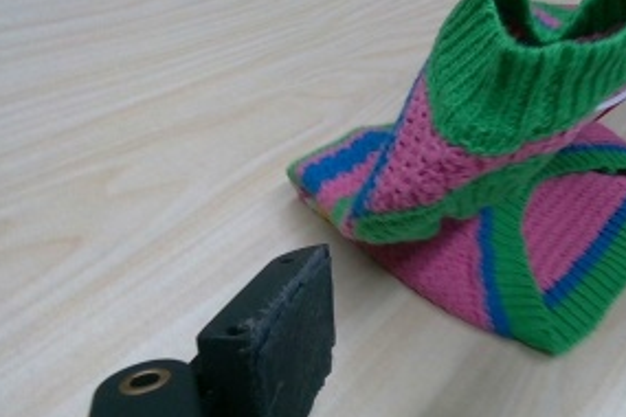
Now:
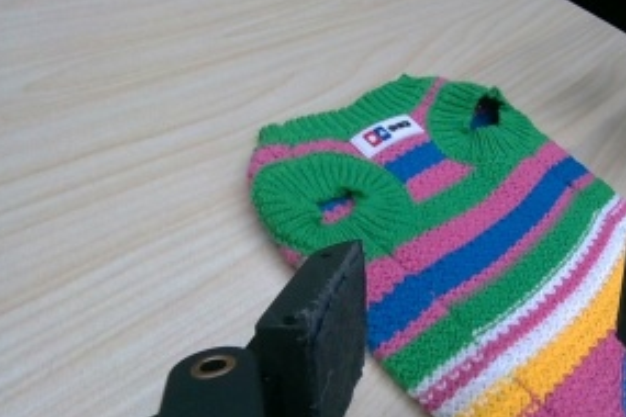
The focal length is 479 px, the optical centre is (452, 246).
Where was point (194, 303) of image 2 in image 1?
[80, 137]
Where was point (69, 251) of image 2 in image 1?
out of view
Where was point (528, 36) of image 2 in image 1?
out of view
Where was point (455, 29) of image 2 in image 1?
out of view
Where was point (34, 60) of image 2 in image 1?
out of view
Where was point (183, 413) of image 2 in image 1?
on the gripper
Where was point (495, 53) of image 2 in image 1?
out of view
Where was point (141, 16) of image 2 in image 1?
out of view
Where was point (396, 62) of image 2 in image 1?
out of view
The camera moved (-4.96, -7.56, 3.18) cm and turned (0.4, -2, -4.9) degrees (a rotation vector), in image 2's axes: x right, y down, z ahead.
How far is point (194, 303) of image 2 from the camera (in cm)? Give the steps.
Match in image 1: (80, 137)
Lens distortion: small
With the camera's turn undone = (80, 137) rotated by (-0.4, 2, 4.9) degrees = (117, 113)
Parallax in y = 113 - 303 = -190 px
Pixels from centre = 113 - 246 = -133 px
Depth = (focal length · move down - pixels from centre · move ahead) / parallax = (479 · (-7.56) - (-133) · 3.18) / (-190) = (-3621.24 - (-422.94)) / (-190) = -3198.3 / (-190) = 16.8 cm
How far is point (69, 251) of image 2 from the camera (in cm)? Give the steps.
Match in image 1: out of view, so can't triangulate
Estimated depth ≈ 16.5 cm
